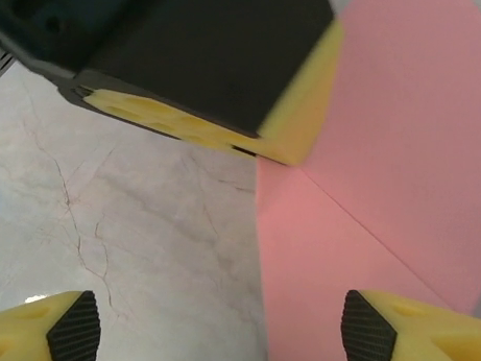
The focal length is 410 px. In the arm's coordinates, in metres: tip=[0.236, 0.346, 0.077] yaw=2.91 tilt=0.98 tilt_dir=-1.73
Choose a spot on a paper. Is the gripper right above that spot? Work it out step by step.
Paper: at (410, 195)
Where the gripper would land: (242, 342)
Gap right in the picture ≈ 0.071 m
Gap up in the picture ≈ 0.054 m
Picture right, in the arm's axes = (cos(yaw), sin(yaw)) = (cos(2.91), sin(2.91)) = (-0.973, 0.230)
Picture up, in the arm's axes = (-sin(yaw), cos(yaw)) = (-0.230, -0.973)
Move = gap right · picture right + gap up · picture up = 0.071 · (-0.973, 0.230) + 0.054 · (-0.230, -0.973) = (-0.082, -0.036) m
New position = tip + move = (0.236, 0.346) + (-0.082, -0.036) = (0.154, 0.310) m
Length of the move = √((-0.082)² + (-0.036)²) = 0.090 m
Lined up (within 0.02 m)? 0.090 ≥ 0.02, so no
